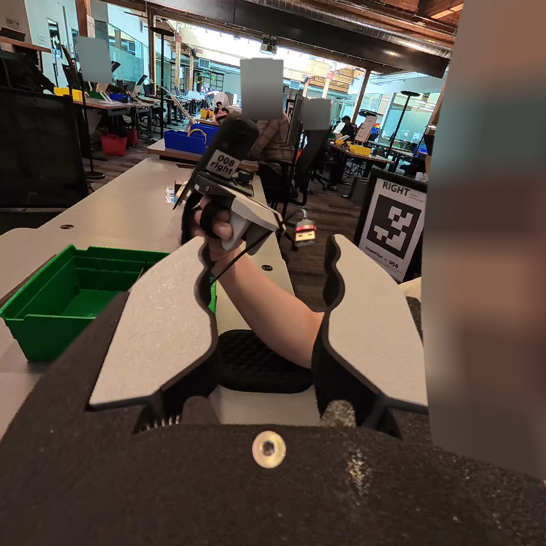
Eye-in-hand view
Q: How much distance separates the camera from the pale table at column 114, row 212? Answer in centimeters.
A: 100.5 centimeters.
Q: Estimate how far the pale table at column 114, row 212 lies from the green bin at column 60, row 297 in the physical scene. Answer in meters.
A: 0.591 meters.
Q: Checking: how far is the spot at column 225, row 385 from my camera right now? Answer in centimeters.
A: 46.3 centimeters.
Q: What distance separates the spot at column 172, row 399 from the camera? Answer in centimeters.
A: 6.6 centimeters.
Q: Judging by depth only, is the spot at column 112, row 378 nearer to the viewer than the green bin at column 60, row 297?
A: Yes.
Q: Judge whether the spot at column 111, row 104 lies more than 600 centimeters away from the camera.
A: No.
